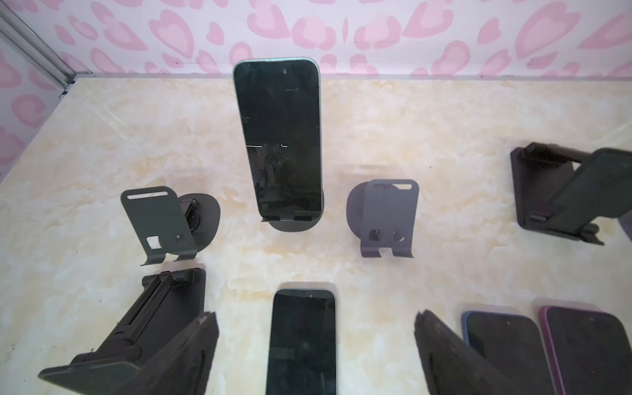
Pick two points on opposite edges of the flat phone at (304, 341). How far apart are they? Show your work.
True size ≈ 7.0 cm
Edge pixels: (270, 341), (335, 341)
Size in pixels = 335 − 270 = 65 px
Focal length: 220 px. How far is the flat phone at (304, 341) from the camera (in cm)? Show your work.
Depth = focal length × true size / size in pixels = 220 × 7.0 / 65 = 23.7 cm
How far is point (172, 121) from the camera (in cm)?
38.3
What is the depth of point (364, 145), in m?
0.340
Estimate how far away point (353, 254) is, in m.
0.274
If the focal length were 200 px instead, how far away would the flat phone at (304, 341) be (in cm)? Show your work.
Depth = focal length × true size / size in pixels = 200 × 7.0 / 65 = 21.5 cm
